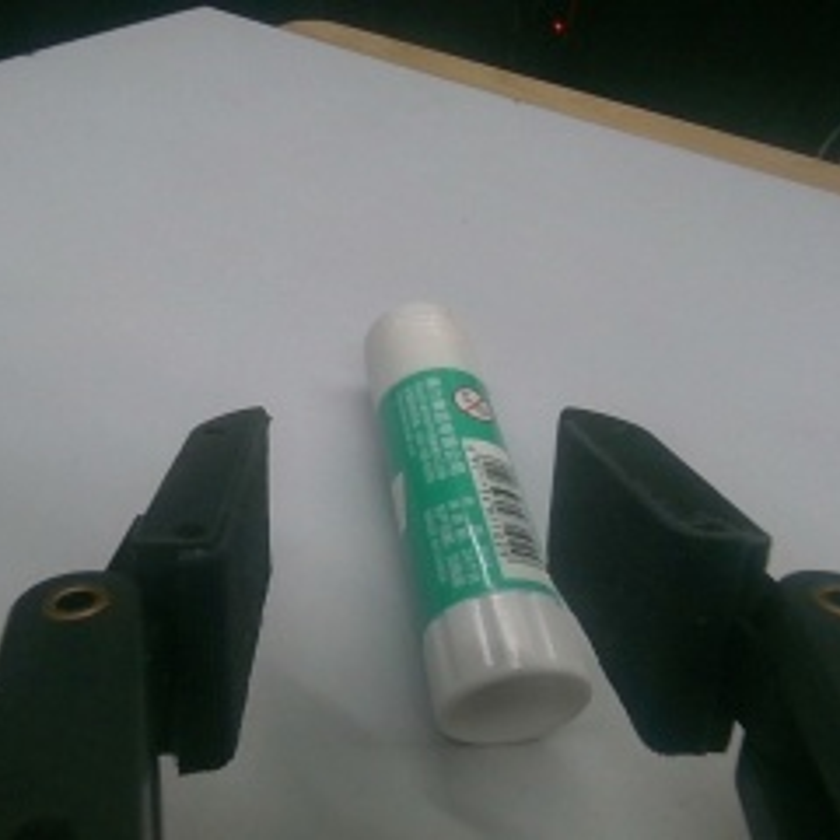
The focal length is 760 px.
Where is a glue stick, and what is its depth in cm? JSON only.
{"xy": [463, 526], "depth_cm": 13.2}
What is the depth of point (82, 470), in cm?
16.7
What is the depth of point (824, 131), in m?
1.462
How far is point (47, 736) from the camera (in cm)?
5.1
